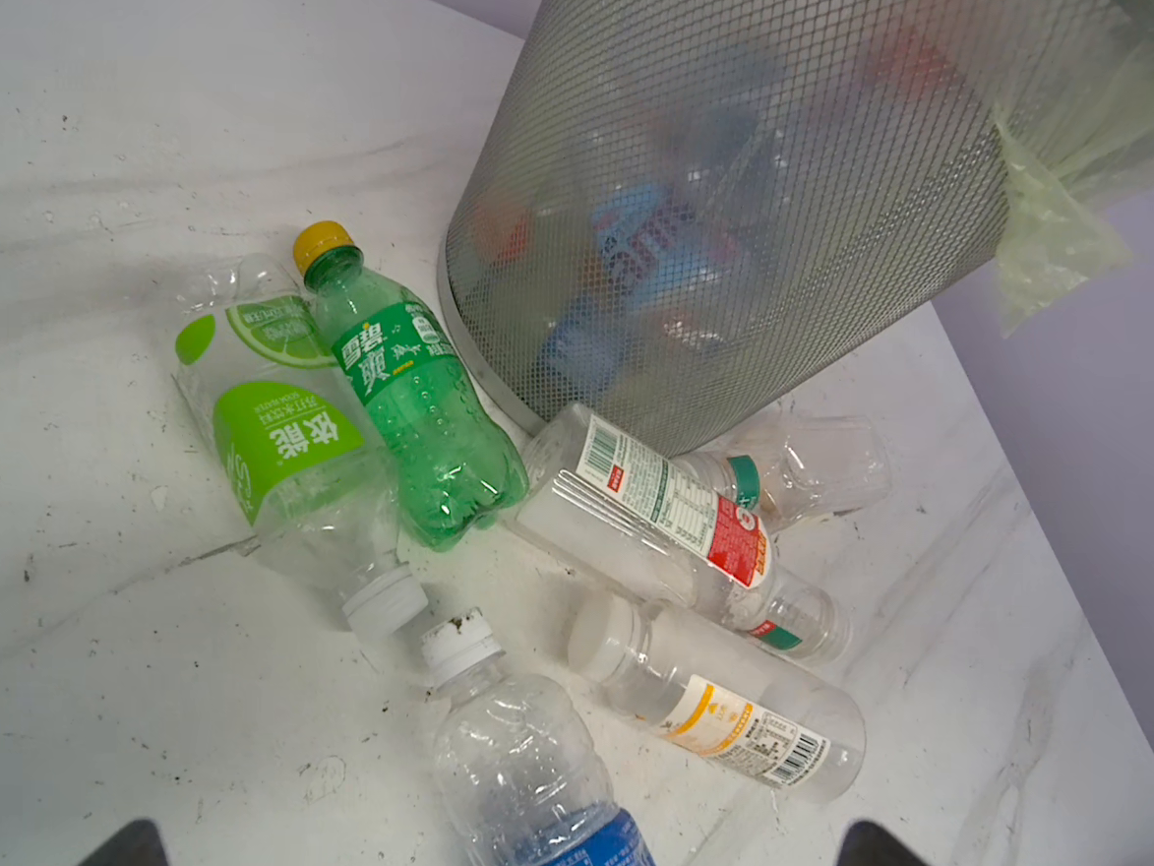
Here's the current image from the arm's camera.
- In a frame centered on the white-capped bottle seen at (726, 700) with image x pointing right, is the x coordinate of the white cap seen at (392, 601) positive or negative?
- negative
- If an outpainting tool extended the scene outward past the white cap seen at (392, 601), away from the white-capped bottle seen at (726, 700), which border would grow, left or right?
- left
